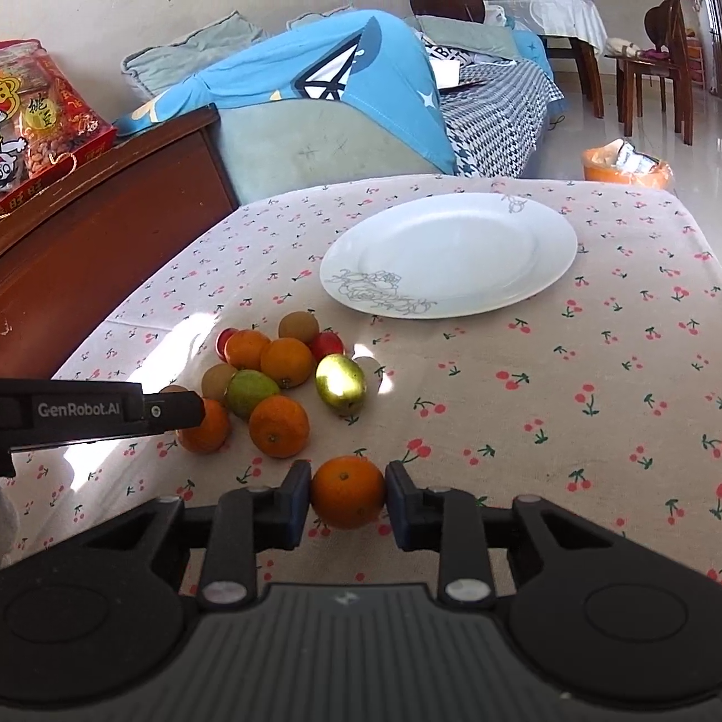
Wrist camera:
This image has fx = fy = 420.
### What does the orange at <278, 422> measure across, in centimetres?
3.3 cm.

### How far is the orange at <278, 422> from me, looking through this camera, in centimetres?
20.5 cm.

### Between the blue cover at <361, 59> and the plate at <457, 254>, which is nearer the lens?
The plate.

